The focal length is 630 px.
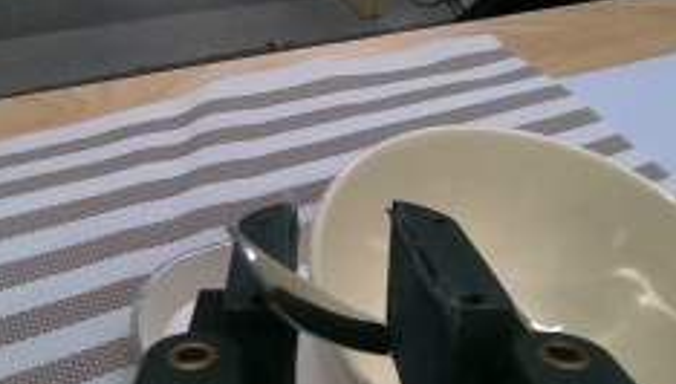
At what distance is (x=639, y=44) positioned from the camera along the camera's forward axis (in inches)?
17.86

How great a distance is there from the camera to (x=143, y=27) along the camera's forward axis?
1426 millimetres

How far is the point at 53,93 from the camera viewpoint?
312 mm

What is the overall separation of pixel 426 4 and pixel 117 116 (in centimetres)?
156.3

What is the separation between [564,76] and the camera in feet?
1.317

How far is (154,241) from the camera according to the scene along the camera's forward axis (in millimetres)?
231

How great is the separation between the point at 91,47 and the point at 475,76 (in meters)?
1.181

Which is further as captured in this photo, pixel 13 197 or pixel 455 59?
pixel 455 59

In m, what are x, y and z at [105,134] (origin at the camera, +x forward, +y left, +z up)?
(0.276, 0.106, 0.026)

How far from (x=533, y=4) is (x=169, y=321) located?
1424 mm

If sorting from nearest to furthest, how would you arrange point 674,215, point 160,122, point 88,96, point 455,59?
point 674,215 < point 160,122 < point 88,96 < point 455,59

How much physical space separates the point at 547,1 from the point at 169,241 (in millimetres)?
1400

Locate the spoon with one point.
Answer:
[322,307]

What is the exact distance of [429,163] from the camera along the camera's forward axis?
0.196 m

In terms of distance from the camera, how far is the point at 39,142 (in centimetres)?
26.6

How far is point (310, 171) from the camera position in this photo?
276mm

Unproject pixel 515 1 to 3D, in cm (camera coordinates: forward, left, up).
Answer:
(146.5, -39.3, 42.6)

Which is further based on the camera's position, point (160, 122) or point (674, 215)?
point (160, 122)
